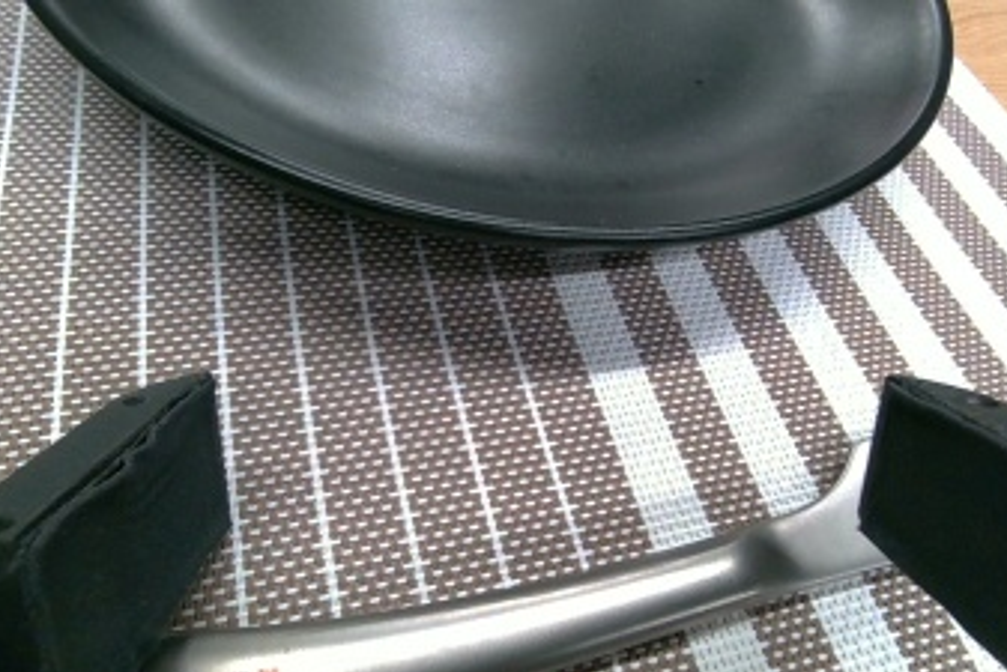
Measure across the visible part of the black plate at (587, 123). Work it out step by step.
Physical span ≈ 14.2 cm
Opposite edges: (162, 122), (930, 122)
Span in the image = 930 − 162 = 768 px
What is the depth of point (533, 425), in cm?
11.3
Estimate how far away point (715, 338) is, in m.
0.128
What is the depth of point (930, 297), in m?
0.142
